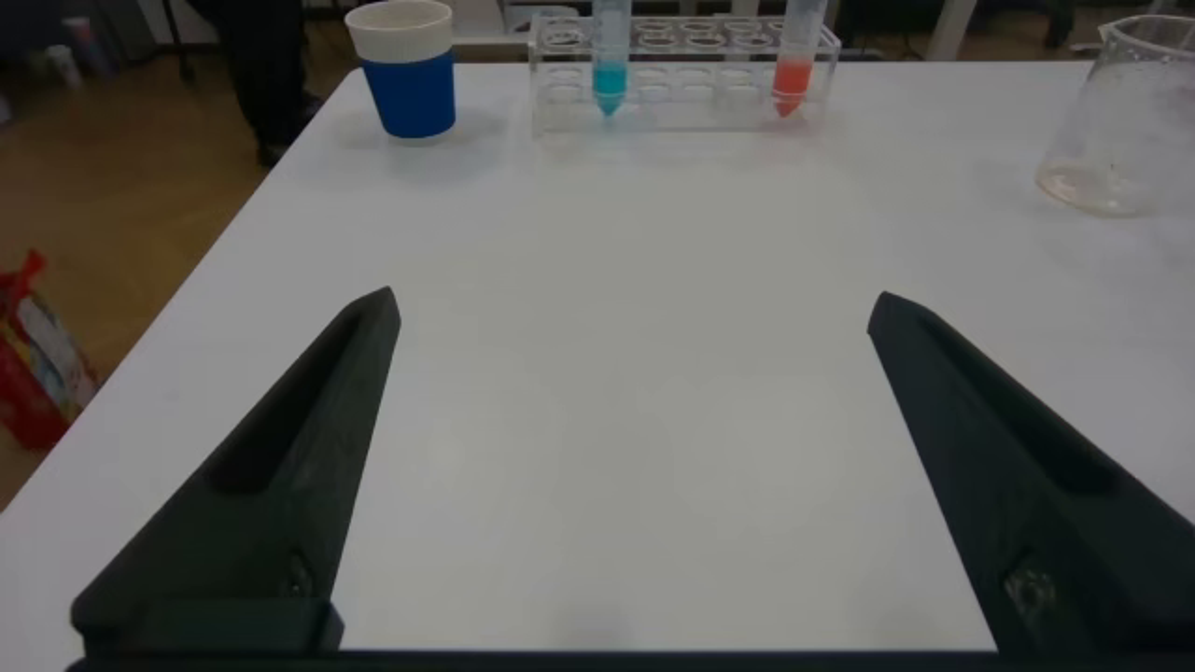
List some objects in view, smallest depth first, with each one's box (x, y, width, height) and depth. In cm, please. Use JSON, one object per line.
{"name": "clear glass beaker", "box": [1036, 15, 159, 202], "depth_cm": 37.2}
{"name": "blue and white cup", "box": [345, 0, 111, 140], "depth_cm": 42.4}
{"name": "plastic test tube", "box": [773, 0, 54, 118], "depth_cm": 45.1}
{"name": "plastic test tube", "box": [592, 0, 39, 118], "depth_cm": 45.8}
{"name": "clear plastic tube rack", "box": [530, 15, 310, 119], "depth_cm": 54.4}

